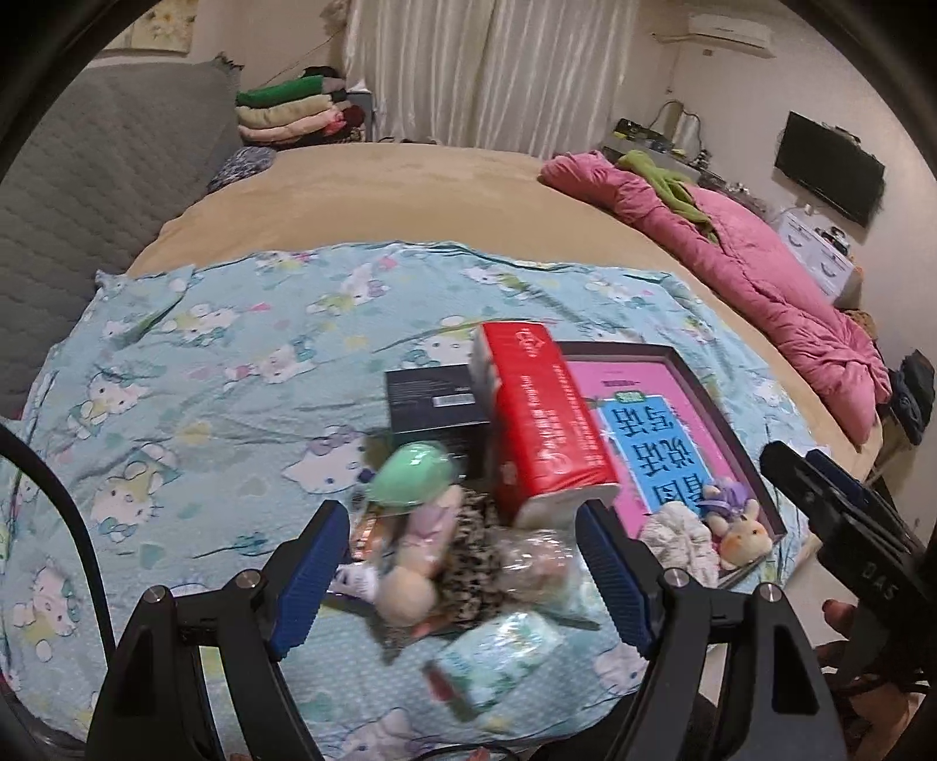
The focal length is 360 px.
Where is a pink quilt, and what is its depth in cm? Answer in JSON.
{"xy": [756, 276], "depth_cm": 65.8}
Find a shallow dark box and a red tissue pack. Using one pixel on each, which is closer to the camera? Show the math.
Shallow dark box: pixel (434, 405), depth ≈ 27.6 cm
Red tissue pack: pixel (551, 458), depth ≈ 22.7 cm
Depths: 22.7 < 27.6
Closer to the camera: red tissue pack
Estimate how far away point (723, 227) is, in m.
0.795
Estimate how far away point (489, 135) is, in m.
2.206
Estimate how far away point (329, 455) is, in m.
0.303
